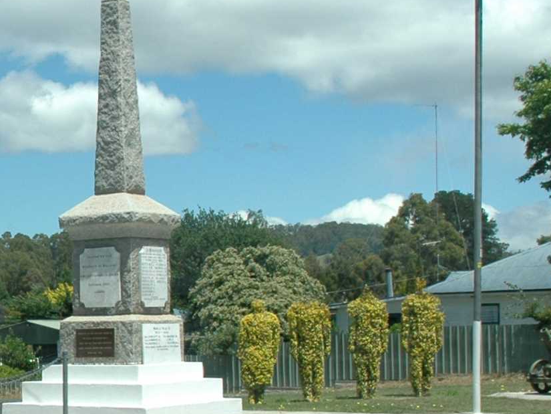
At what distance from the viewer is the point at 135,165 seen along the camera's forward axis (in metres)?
18.5

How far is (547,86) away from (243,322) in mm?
14816

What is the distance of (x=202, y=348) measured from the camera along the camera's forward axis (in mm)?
45152

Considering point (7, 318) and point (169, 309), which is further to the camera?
point (7, 318)

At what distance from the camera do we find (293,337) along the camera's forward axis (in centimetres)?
2328

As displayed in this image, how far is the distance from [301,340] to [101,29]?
816 centimetres

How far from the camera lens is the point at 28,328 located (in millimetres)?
55010

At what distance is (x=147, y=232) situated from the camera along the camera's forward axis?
1803cm

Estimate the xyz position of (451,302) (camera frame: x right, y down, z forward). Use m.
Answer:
(7.25, 3.93, 44.95)

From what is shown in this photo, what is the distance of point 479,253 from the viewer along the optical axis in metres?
18.5

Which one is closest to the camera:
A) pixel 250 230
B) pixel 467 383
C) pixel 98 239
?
pixel 98 239

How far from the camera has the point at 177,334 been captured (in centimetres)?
1839

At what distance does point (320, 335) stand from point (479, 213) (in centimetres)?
592

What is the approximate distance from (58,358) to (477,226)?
285 inches

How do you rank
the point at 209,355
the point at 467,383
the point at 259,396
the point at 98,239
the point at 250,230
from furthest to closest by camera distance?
the point at 250,230, the point at 209,355, the point at 467,383, the point at 259,396, the point at 98,239

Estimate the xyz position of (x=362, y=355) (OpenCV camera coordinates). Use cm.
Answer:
(188, 321, 2365)

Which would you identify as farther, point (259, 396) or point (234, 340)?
point (234, 340)

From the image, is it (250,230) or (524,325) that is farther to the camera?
(250,230)

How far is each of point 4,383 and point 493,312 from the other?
2577 centimetres

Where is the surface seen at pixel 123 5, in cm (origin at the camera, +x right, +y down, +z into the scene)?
(-260, -344, 1867)

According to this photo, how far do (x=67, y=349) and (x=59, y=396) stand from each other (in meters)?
0.78

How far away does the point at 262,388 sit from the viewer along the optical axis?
22.4 m

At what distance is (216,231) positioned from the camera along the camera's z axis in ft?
203
